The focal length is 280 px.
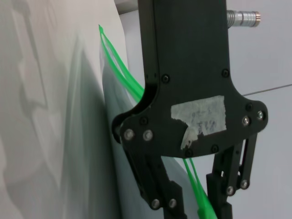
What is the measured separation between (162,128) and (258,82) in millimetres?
470

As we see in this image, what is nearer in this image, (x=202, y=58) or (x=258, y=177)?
(x=202, y=58)

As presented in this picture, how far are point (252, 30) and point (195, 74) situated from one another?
1.720 feet

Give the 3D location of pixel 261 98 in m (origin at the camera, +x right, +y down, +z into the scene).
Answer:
(0.217, -0.022, 0.536)

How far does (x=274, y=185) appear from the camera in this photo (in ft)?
1.562

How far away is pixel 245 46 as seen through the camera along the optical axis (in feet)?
1.918

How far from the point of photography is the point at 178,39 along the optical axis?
0.131 m

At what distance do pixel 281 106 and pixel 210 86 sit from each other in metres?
0.442

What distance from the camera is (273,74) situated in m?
0.548

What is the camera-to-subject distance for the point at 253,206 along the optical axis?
0.471 metres

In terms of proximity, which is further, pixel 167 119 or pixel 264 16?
pixel 264 16

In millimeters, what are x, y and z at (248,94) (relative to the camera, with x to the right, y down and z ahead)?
(196, -31, 545)

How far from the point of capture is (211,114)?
0.140m

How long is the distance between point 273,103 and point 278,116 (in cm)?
2.7

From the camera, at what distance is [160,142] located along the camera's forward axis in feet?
0.440

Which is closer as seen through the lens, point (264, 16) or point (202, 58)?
point (202, 58)

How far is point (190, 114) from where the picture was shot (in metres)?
0.136

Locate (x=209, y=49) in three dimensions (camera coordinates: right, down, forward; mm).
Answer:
(30, -29, 135)

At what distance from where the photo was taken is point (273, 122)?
515mm

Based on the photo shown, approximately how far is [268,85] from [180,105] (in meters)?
0.465
